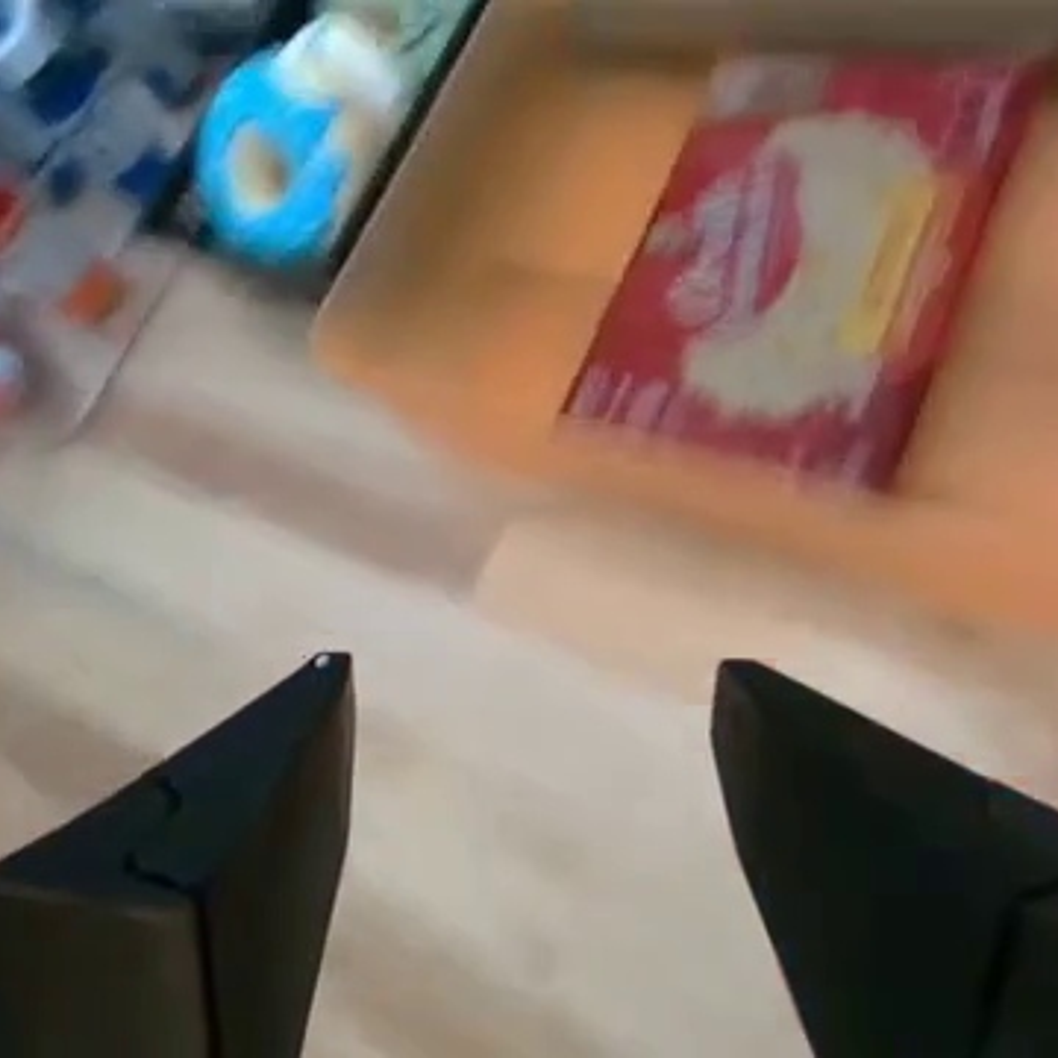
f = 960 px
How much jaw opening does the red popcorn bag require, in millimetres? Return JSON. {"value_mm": 101}
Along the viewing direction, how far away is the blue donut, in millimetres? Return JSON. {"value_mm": 351}
